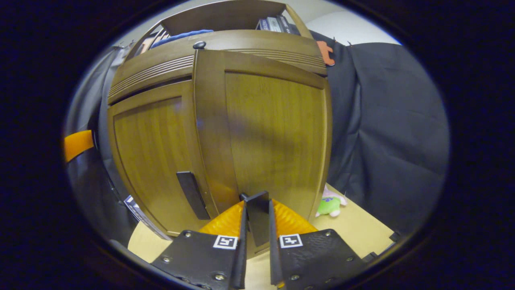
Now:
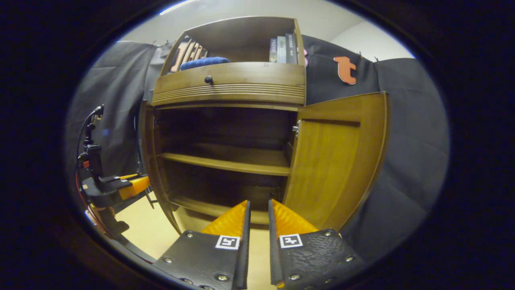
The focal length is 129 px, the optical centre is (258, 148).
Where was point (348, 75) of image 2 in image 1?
[327, 57]
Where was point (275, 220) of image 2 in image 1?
on the gripper
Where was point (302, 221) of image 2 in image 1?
on the gripper
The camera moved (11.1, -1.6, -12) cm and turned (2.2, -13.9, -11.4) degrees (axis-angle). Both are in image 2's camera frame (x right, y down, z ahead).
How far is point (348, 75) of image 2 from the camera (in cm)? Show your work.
In image 1: (327, 57)
Lens distortion: too large to triangulate
Depth ~ 58.3 cm
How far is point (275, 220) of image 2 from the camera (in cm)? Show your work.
In image 1: it moves with the camera, so can't triangulate
Depth ~ 9.4 cm
